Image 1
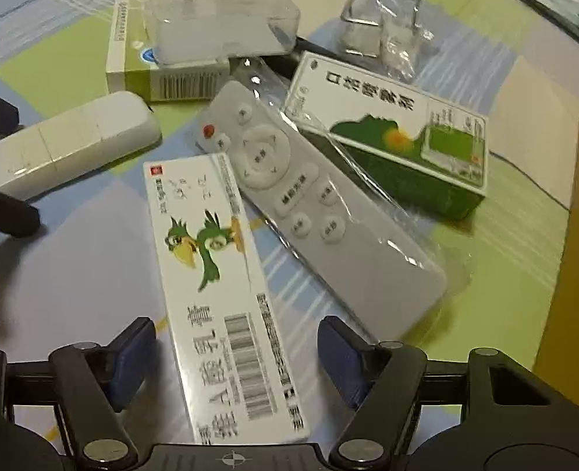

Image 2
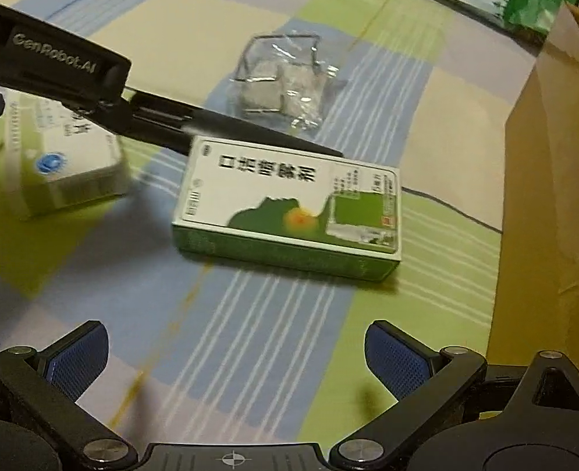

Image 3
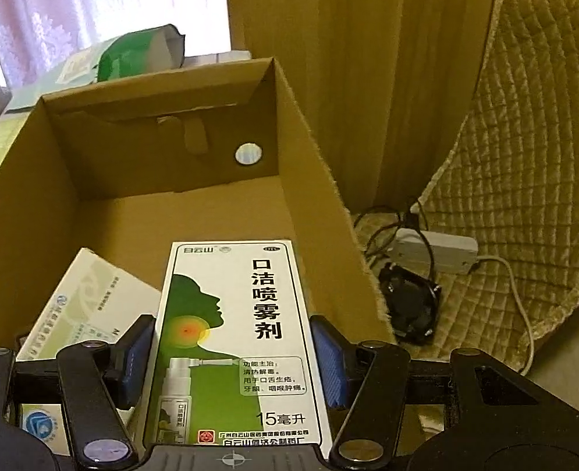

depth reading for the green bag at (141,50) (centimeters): 51
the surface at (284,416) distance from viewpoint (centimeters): 11
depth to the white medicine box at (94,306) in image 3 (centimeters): 23
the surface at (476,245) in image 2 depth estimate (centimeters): 26
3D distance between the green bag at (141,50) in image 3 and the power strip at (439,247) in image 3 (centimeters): 57
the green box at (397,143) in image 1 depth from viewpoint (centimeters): 21
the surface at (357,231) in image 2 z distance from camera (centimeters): 21
